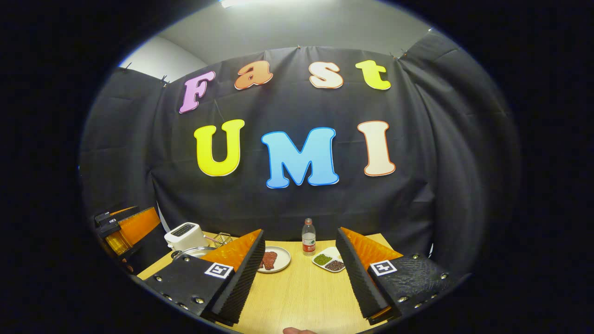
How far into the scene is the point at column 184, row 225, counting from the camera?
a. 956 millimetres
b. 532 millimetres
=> b
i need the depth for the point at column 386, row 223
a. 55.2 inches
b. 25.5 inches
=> b
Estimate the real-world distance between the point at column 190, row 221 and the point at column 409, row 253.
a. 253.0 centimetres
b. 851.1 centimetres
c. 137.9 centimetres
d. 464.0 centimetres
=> c
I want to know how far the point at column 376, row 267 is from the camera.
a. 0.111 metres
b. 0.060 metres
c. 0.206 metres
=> b
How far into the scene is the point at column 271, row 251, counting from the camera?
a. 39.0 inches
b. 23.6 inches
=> b
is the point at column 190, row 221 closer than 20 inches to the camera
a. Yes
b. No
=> b
